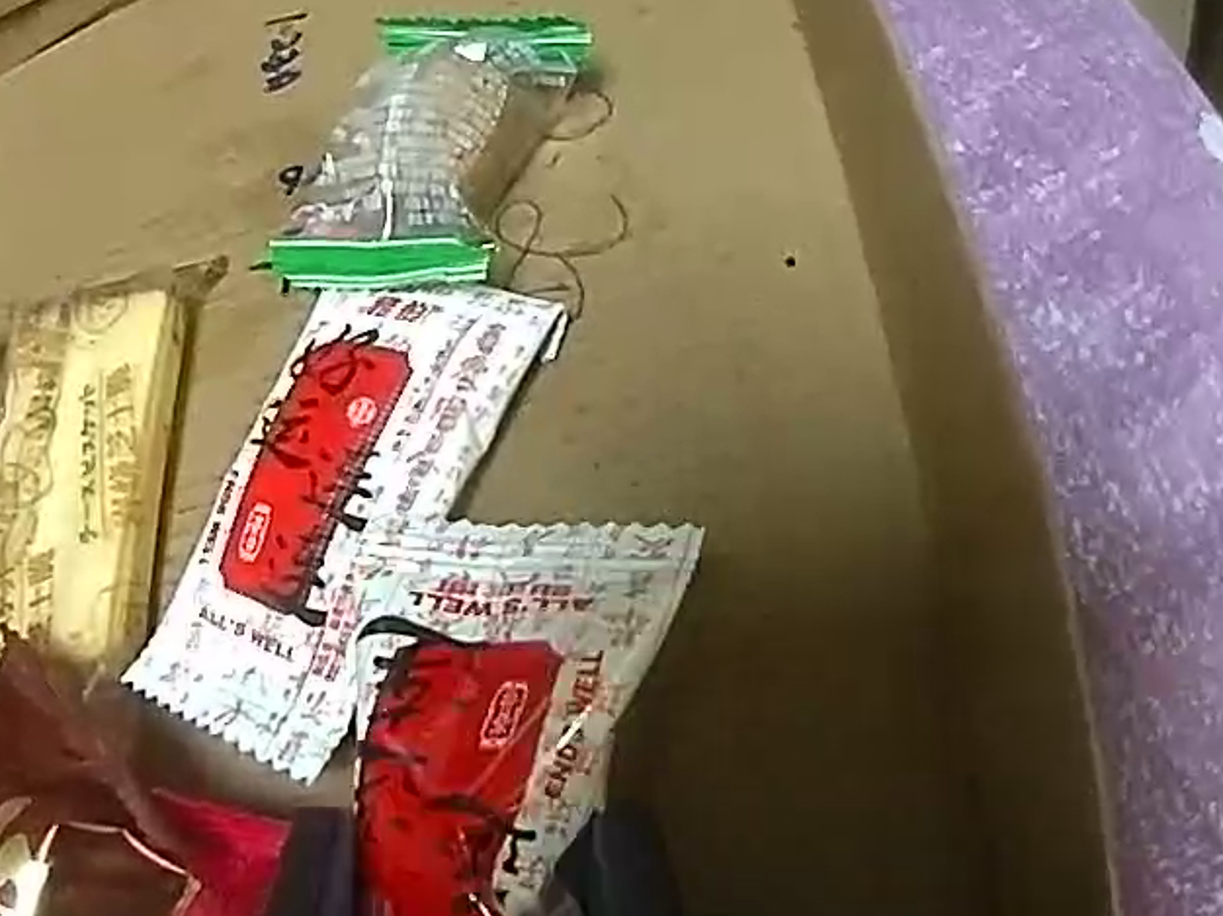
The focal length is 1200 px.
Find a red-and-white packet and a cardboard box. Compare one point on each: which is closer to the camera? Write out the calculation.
Red-and-white packet: at (389, 399), depth ≈ 16.1 cm
Cardboard box: at (86, 90), depth ≈ 24.9 cm
Compare the depths: 16.1 < 24.9
Closer: red-and-white packet
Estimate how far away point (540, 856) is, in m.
0.11
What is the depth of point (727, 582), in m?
0.15
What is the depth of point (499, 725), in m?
0.12
